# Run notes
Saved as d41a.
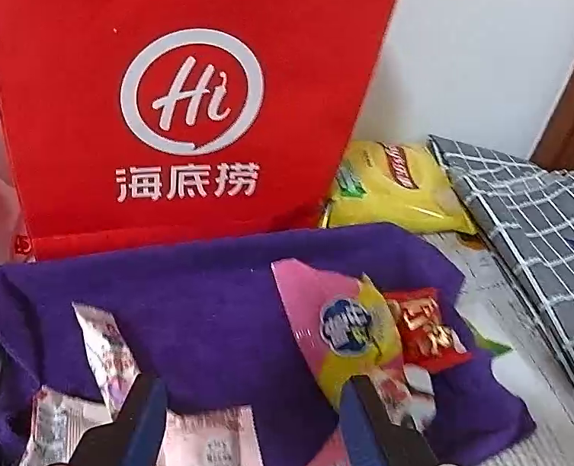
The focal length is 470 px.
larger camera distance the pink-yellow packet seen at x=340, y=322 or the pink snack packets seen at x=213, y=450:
the pink-yellow packet
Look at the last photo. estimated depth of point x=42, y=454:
8 in
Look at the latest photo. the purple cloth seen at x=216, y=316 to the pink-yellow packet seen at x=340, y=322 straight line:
4 in
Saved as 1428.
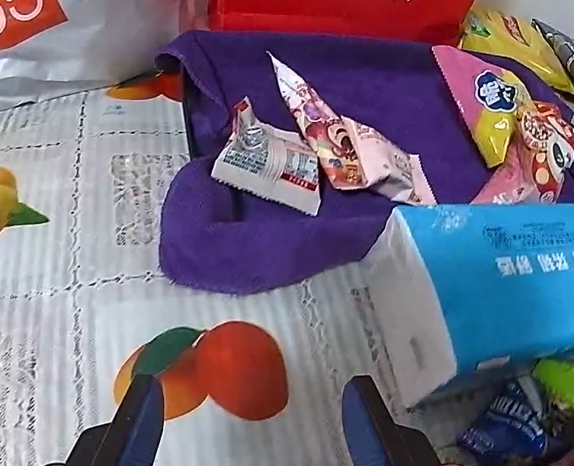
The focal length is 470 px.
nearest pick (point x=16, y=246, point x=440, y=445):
point x=440, y=445
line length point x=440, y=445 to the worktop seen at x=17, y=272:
9 in
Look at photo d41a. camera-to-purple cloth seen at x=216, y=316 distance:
13 in
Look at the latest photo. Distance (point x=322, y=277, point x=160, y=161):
5 in
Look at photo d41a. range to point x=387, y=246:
15 in
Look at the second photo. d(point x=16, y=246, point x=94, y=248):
2 in
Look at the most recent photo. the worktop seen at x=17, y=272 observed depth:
9 in
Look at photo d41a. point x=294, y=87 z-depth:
11 in
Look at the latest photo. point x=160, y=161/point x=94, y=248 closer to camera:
point x=94, y=248
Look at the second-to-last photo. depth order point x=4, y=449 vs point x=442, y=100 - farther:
point x=442, y=100
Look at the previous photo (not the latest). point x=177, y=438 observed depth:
9 in
